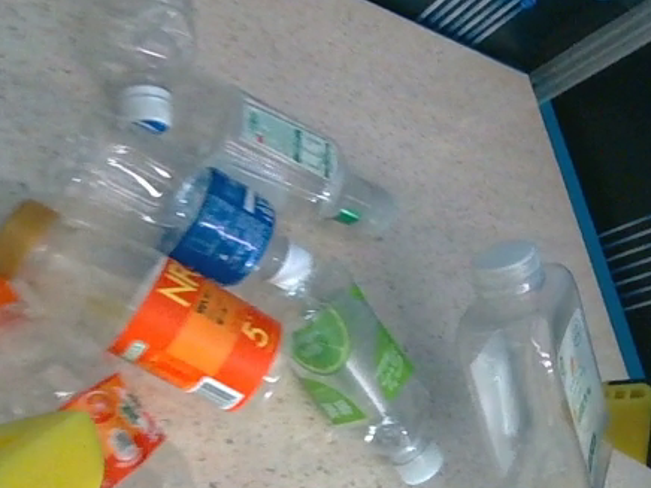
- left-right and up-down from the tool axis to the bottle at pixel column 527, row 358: 8 centimetres to the right, 13 centimetres down.
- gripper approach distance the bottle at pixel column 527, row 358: 19 centimetres.
